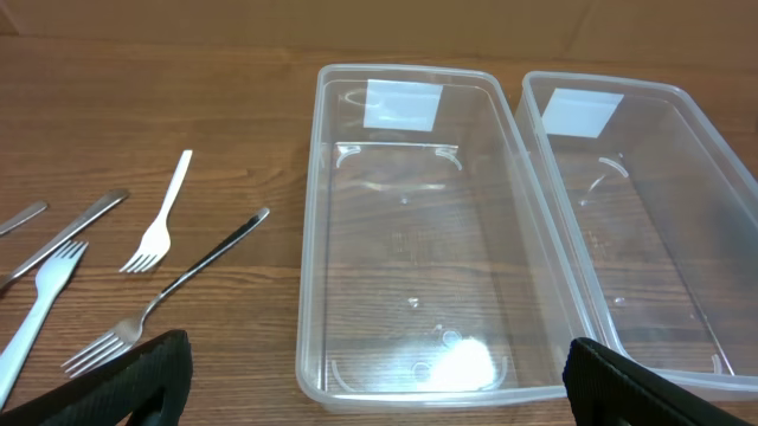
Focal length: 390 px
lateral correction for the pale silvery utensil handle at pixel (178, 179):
left
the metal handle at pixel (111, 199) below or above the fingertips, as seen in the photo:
above
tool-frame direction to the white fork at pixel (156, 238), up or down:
down
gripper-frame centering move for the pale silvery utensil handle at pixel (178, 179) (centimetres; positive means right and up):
-21.4, -7.3
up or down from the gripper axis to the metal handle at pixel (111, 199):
down
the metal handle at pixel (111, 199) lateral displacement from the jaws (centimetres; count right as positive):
-26.7
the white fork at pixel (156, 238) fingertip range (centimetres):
33.8
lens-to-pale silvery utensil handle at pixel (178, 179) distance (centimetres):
40.6
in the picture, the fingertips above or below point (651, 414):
above
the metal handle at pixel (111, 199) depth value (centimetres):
38.0
